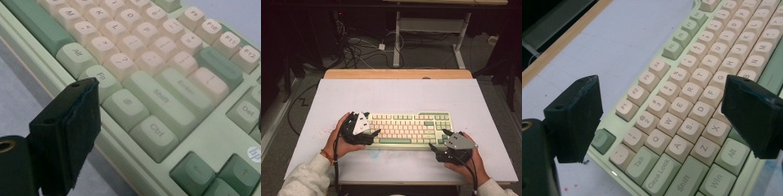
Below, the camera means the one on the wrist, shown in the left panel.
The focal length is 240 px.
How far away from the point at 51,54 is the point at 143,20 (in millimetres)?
75

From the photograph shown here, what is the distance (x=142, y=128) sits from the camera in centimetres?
13.3

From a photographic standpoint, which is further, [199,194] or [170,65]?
[170,65]

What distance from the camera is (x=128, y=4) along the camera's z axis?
0.199 meters

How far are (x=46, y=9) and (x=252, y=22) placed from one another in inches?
9.40

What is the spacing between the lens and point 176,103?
145mm

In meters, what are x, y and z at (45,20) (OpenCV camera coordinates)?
(-0.057, -0.053, 0.171)

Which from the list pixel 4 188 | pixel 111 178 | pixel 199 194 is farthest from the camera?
pixel 111 178

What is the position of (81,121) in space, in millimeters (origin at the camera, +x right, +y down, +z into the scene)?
(-16, 8, 83)

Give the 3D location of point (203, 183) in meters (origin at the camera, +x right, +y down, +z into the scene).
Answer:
(0.036, 0.042, 0.119)

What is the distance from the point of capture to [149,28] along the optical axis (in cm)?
18.2

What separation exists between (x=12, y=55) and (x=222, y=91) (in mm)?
149

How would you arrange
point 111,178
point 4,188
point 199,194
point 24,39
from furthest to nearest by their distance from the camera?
1. point 24,39
2. point 111,178
3. point 199,194
4. point 4,188

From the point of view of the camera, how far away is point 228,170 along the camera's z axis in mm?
127

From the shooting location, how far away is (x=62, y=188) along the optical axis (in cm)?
7.4

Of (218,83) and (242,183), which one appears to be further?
(218,83)

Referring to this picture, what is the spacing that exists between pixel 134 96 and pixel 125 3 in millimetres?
91

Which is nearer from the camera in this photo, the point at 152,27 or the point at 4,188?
the point at 4,188

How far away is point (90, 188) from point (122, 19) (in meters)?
0.121

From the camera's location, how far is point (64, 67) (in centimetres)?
16.1

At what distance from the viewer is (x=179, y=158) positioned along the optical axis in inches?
5.22

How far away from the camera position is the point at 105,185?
0.140 meters

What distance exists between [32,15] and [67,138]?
129mm
